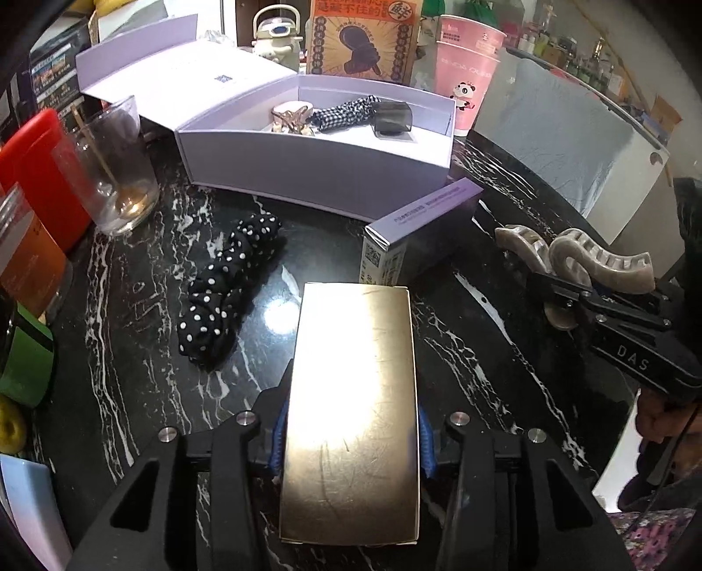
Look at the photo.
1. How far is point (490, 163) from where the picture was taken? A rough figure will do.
approx. 0.27 metres
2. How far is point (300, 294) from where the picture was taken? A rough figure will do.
approx. 0.15 metres
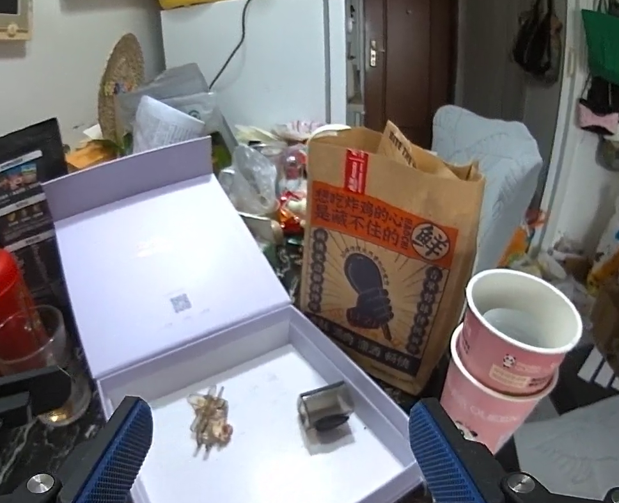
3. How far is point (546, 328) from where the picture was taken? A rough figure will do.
approx. 0.25 metres
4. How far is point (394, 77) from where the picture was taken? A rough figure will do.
approx. 3.57 metres
